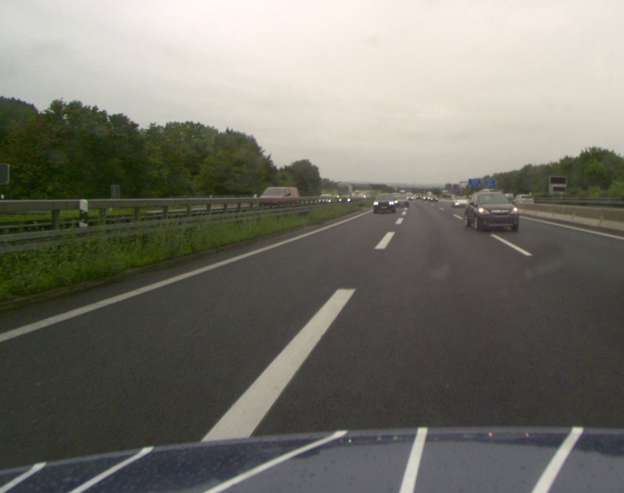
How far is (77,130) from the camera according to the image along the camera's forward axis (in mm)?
44707

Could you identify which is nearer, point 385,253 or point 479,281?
point 479,281

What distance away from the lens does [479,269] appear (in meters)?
9.63

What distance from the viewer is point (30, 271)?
28.7ft

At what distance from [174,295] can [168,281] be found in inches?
59.1

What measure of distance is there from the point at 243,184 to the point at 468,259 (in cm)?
6633

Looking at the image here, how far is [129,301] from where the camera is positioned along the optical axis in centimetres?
891

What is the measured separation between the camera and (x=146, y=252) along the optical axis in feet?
40.2

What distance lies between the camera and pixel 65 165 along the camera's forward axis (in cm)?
4401

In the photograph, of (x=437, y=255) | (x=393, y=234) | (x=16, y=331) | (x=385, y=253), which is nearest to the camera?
(x=16, y=331)

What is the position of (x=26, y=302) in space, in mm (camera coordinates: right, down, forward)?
(-4283, 807, 8708)

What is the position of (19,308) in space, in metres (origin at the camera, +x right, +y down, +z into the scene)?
(-4.27, 0.88, 8.53)

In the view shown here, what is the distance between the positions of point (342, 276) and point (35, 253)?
541cm

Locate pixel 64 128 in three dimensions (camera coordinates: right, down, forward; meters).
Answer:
(-19.82, -10.20, 43.89)

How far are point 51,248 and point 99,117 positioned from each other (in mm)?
40451

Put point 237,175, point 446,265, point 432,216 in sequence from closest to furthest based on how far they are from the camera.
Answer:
point 446,265
point 432,216
point 237,175

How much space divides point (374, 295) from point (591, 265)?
17.1ft

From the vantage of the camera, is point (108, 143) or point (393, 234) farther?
point (108, 143)

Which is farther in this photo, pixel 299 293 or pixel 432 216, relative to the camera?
pixel 432 216

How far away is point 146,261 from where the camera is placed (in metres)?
12.0

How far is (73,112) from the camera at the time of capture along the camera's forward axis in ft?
146

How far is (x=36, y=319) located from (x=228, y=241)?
7922 mm

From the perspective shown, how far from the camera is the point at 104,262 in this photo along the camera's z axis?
10583 mm
